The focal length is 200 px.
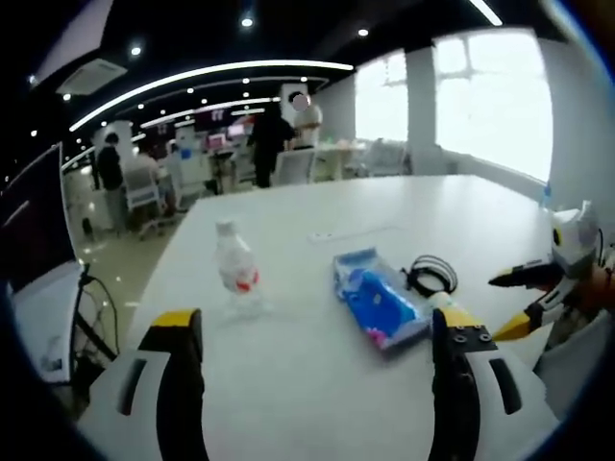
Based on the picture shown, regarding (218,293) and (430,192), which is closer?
(218,293)

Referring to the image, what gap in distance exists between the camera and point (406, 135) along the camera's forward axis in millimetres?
2948

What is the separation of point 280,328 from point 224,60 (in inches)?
173.66

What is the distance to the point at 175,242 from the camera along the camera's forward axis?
53.7 cm

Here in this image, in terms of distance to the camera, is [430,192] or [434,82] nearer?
[430,192]

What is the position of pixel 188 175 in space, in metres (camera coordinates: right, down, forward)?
(-2.732, -1.072, 3.693)

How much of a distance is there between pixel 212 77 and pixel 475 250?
17.958 ft

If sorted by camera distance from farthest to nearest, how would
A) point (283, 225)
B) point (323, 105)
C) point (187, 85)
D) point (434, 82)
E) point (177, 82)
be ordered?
point (323, 105)
point (187, 85)
point (177, 82)
point (434, 82)
point (283, 225)

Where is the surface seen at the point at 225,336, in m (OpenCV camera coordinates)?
(-0.145, 0.178, 0.268)

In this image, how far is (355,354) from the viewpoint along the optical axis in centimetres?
24.4

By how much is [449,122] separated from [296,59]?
3349mm

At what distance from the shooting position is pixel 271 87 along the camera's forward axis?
4.99 meters

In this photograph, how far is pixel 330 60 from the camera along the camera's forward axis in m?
3.52

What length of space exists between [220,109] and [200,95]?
3.17 meters

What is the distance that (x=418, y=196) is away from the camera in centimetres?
88.0

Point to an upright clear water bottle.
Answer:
(236, 269)

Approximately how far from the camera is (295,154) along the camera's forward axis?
1.56m

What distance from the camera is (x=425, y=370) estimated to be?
0.20 m
